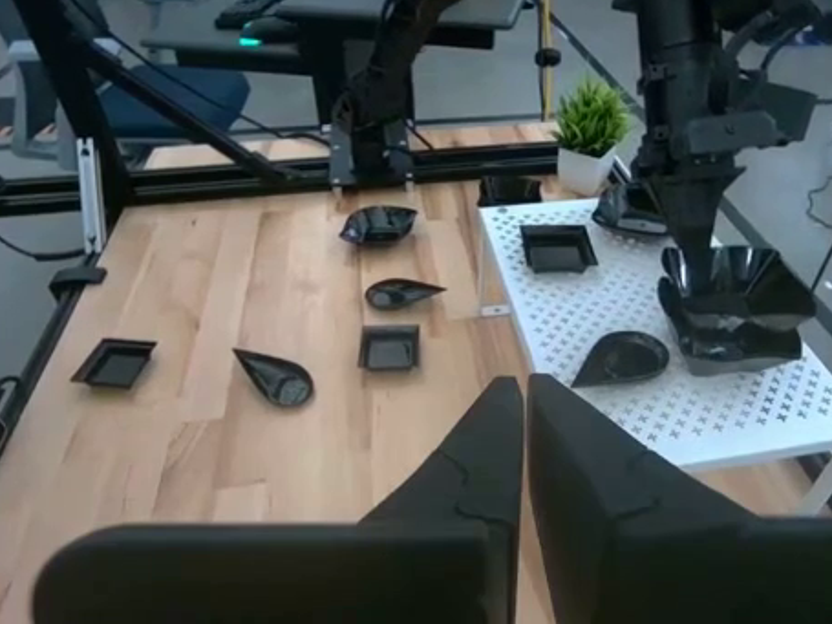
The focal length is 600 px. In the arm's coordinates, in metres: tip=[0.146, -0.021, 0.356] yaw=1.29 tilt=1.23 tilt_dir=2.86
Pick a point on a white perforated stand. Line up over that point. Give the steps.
White perforated stand: at (723, 421)
Spot straight below the gripper: below the image
Error right in the image: about 0.165 m
Error up in the image: about 0.184 m
Image right, in the arm's axes = (cos(yaw), sin(yaw)) = (cos(1.29), sin(1.29)) = (0.277, 0.961)
Image up, in the arm's axes = (-sin(yaw), cos(yaw)) = (-0.961, 0.277)
Move = error right * image right + error up * image up = 0.165 * (0.277, 0.961) + 0.184 * (-0.961, 0.277) = (-0.131, 0.210) m
New position = tip + move = (0.146, -0.021) + (-0.131, 0.210) = (0.015, 0.189) m
Length of the move = sqrt((-0.131)^2 + 0.210^2) = 0.248 m
Already lined up (within 0.02 m)? 0.248 >= 0.02, so no
